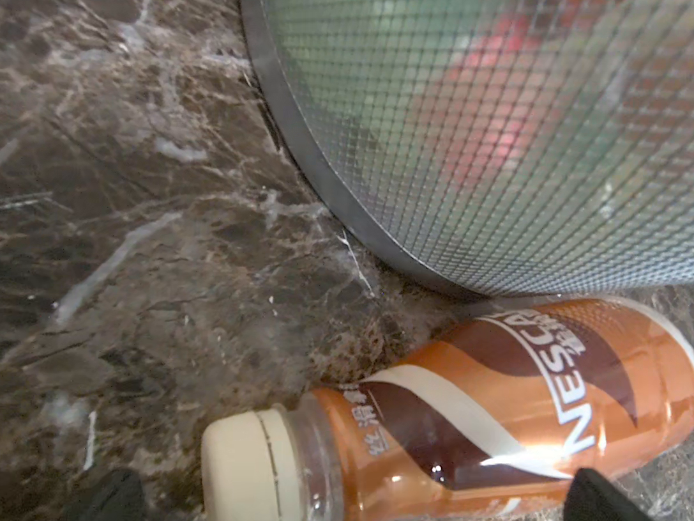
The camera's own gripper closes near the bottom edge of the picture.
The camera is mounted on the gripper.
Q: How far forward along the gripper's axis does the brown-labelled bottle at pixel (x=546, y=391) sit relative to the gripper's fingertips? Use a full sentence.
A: The fingertips would draw level with the brown-labelled bottle at pixel (x=546, y=391) after a forward move of 3.0 centimeters.
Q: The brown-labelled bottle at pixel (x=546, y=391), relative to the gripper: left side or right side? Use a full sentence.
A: With respect to the fingers, the brown-labelled bottle at pixel (x=546, y=391) is located on the right.
